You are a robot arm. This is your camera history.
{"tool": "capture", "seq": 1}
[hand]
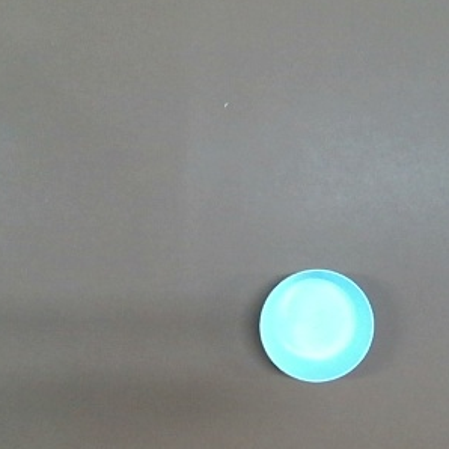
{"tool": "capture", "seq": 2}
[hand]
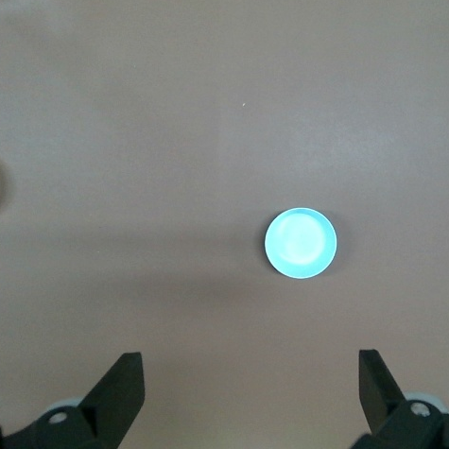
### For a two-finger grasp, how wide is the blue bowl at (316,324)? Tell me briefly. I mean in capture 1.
Best guess: 4.9 inches.

